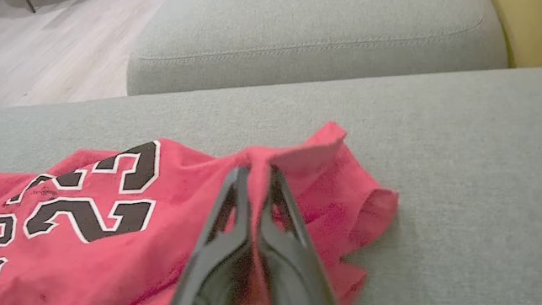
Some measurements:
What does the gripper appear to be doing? It seems to be picking up or folding a piece of red clothing.
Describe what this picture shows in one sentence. A dark gripper holds up a fold of a red garment with black and white lettering, which lies on a grey-green upholstered surface.
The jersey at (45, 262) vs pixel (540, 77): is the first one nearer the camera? yes
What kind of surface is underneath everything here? A grey-green fabric surface, like a sofa seat
